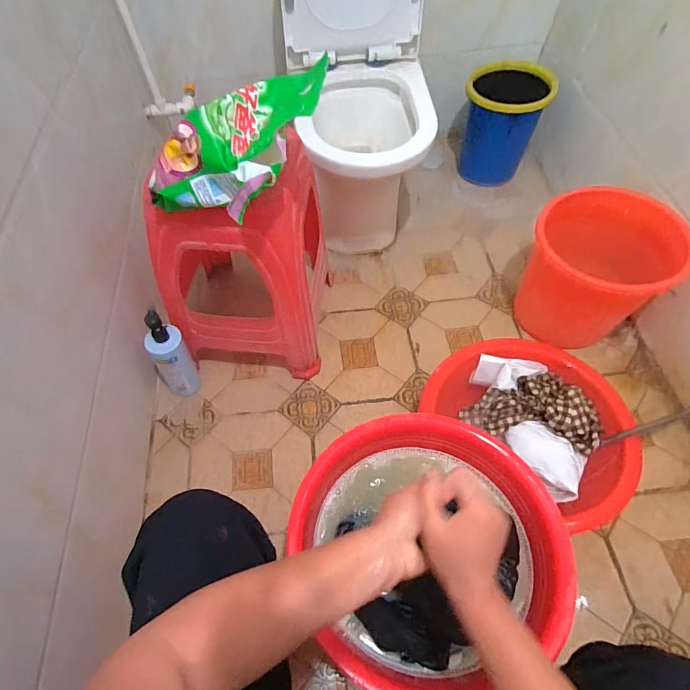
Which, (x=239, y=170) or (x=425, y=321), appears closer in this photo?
(x=239, y=170)

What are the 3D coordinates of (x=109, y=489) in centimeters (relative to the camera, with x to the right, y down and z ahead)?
(-45.3, 27.9, 75.0)

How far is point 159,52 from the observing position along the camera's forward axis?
1239mm

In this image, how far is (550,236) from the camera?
101.3 centimetres

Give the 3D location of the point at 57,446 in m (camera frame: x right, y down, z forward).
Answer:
(-0.436, 0.155, 0.590)

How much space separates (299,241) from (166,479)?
0.605 metres

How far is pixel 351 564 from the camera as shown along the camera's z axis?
37.3cm

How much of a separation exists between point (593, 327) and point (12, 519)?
1.191 meters

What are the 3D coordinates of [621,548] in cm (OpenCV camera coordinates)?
(57.2, 43.2, 89.0)

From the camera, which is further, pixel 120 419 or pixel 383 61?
pixel 383 61

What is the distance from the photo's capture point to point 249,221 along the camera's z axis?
74.1 cm

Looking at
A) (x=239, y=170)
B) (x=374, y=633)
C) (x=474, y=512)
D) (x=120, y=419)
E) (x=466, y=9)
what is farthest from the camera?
(x=466, y=9)

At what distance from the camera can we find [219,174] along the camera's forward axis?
67.4 centimetres

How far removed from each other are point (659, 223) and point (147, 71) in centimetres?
129.2

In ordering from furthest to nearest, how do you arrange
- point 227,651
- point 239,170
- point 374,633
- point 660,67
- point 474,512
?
1. point 660,67
2. point 239,170
3. point 374,633
4. point 474,512
5. point 227,651

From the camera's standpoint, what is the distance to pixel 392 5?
1092mm

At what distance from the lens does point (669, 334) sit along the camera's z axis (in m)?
1.068

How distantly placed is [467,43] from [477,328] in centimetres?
92.5

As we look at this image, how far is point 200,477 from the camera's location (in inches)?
36.52

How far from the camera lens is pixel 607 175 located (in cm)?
124.0

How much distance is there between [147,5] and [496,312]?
4.098ft

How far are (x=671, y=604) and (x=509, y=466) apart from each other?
572 millimetres

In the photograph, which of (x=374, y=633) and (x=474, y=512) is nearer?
(x=474, y=512)
